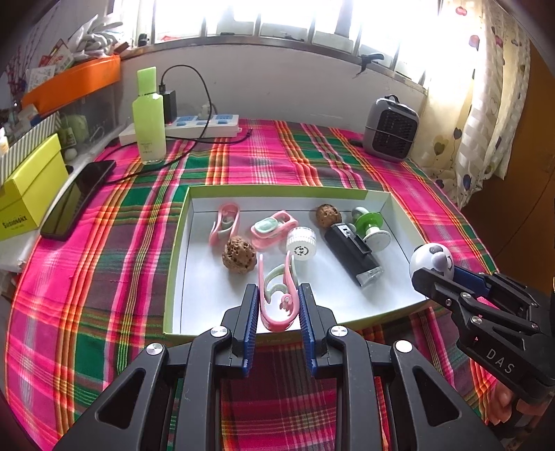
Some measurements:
Range to the spot at (390, 130)? In inches, please. Roughly 14.1 in.
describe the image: Black robot grippers reach over a table with a bright plaid cloth, where a shallow white tray with a green rim holds small pink, brown, white, black and green items, with a green bottle, a power strip and a small grey device behind it near a window.
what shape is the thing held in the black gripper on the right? roughly round, like a ball
In terms of depth, which comes first from the camera: pixel (219, 226) or the spot at (278, 294)? The spot at (278, 294).
